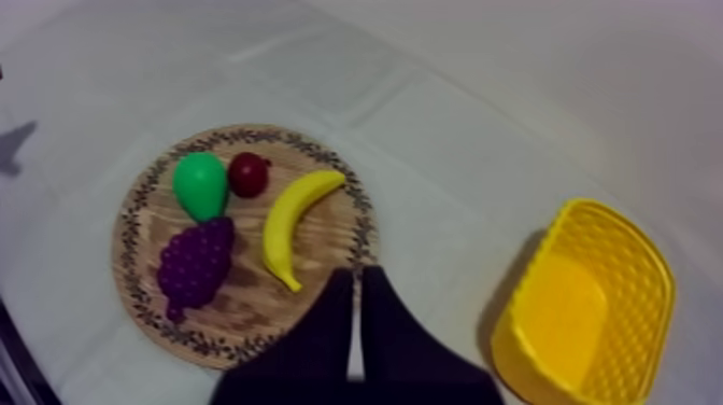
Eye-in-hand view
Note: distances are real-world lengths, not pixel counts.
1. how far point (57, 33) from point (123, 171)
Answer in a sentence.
Point (57, 33) and point (123, 171) are 427 millimetres apart.
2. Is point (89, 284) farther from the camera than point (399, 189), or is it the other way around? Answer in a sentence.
Of point (89, 284) and point (399, 189), the more distant from the viewpoint is point (399, 189).
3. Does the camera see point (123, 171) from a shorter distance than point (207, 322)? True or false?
False
